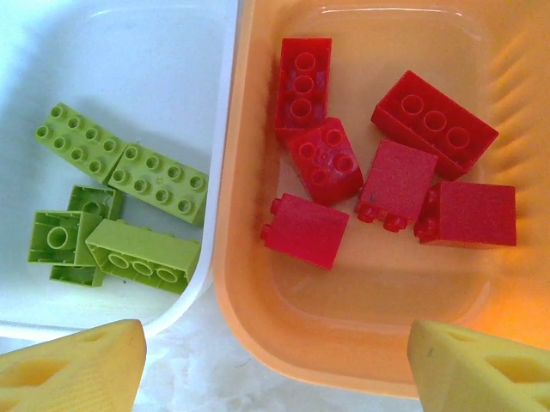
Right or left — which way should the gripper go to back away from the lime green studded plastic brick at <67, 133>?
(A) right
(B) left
A

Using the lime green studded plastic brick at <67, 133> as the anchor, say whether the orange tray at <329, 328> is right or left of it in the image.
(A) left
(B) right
B

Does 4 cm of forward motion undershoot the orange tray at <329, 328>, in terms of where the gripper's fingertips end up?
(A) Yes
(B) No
A

